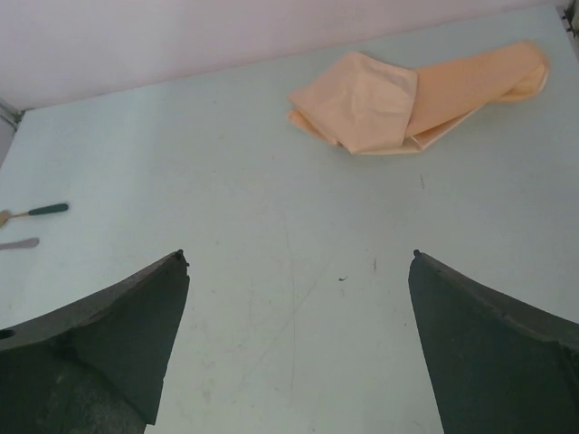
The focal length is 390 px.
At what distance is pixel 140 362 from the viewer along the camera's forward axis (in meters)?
0.107

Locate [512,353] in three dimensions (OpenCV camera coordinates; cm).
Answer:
(4.5, 2.7, 7.6)

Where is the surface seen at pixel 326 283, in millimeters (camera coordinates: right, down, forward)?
(49, 89, 522)

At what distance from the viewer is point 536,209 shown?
1.592 feet

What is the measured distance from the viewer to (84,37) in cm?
74.4

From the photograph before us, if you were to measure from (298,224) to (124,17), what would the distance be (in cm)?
49.8

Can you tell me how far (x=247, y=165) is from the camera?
654mm

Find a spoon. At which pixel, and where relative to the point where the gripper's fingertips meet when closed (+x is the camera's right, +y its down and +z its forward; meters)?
(27, 213), offset (-0.503, -0.023, 0.604)

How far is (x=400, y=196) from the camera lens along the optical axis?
548 millimetres

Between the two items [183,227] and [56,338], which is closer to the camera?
[56,338]

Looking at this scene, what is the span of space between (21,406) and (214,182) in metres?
0.607

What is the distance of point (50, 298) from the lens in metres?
0.645

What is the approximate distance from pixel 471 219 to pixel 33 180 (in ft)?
2.670

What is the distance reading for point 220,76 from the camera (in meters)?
0.778

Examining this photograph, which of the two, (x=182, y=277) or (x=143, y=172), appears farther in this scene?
(x=143, y=172)

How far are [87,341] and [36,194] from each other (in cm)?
83.2

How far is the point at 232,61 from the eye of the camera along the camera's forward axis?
77.1 cm

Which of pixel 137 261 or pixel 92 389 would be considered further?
pixel 137 261
